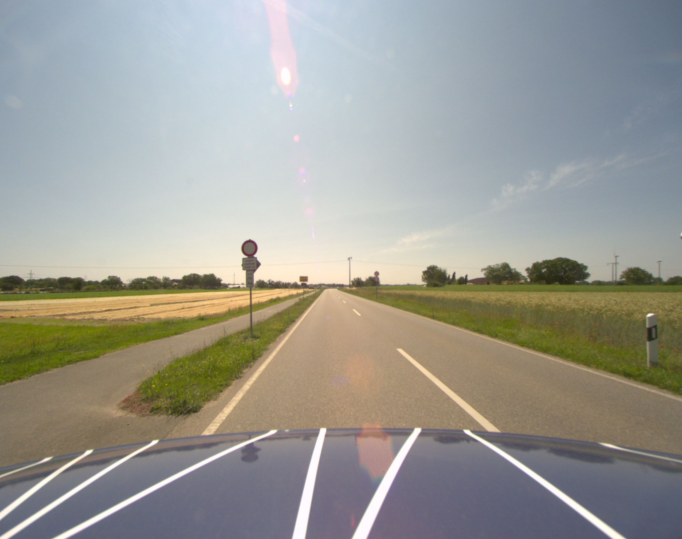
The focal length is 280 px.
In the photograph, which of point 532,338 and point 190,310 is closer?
point 532,338

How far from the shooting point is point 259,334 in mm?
8942

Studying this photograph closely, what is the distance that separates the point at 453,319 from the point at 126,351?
1297 cm

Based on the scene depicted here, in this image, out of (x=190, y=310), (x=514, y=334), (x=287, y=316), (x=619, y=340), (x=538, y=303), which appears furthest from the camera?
(x=190, y=310)

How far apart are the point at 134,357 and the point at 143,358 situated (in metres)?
0.51

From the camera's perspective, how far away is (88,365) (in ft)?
22.2

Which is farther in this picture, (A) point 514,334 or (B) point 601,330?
(A) point 514,334

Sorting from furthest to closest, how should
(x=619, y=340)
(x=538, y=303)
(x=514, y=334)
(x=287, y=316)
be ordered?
(x=287, y=316) > (x=538, y=303) > (x=514, y=334) > (x=619, y=340)

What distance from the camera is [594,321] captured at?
31.5ft

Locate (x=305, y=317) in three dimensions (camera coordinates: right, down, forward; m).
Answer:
(-2.02, 2.61, 15.12)

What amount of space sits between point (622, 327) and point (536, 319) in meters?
2.52

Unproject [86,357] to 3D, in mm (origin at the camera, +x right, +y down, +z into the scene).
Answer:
(-7324, 2505, 7411)

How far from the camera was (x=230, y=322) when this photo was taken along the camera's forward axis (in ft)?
53.6

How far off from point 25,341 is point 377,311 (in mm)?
21043

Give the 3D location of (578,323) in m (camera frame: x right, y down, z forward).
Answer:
(7.63, 1.74, 9.45)

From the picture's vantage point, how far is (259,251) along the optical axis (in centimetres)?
981

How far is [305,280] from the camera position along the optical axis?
106 feet

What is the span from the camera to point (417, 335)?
367 inches

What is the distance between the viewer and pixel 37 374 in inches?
226

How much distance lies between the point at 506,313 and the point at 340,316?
24.9ft

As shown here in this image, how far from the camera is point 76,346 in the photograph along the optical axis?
28.4ft

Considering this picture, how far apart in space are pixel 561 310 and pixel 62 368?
1497cm

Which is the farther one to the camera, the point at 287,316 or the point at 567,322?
the point at 287,316
